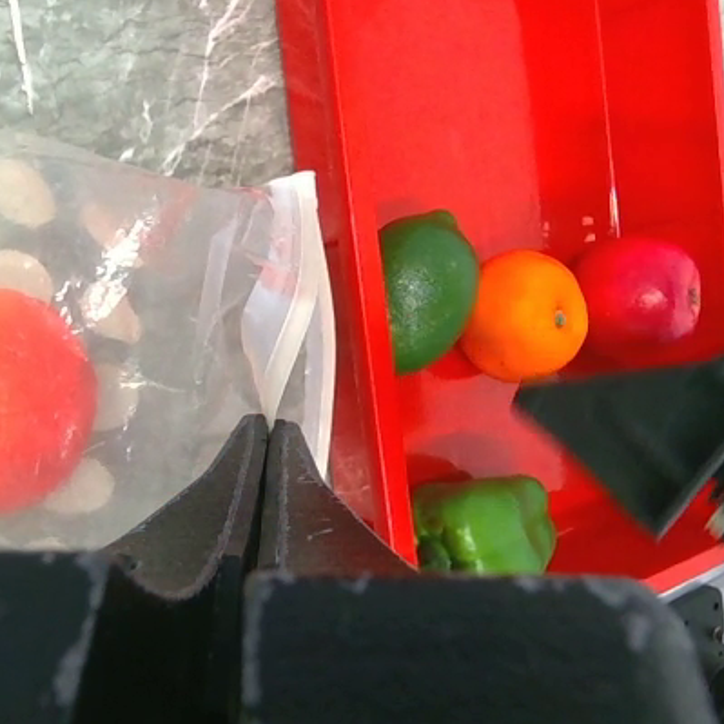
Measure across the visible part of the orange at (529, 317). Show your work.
True size ≈ 7.3 cm
Endpoints: (511, 382), (546, 256)
Size in pixels = sqrt((546 - 511)^2 + (382 - 256)^2) = 131 px
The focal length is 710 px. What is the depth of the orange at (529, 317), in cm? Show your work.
Depth = focal length * true size / size in pixels = 710 * 7.3 / 131 = 39.6 cm
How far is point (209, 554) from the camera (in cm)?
7.9
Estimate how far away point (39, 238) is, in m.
0.314
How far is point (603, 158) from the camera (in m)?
0.489
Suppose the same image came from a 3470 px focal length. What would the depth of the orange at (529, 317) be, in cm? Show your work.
Depth = focal length * true size / size in pixels = 3470 * 7.3 / 131 = 193.4 cm
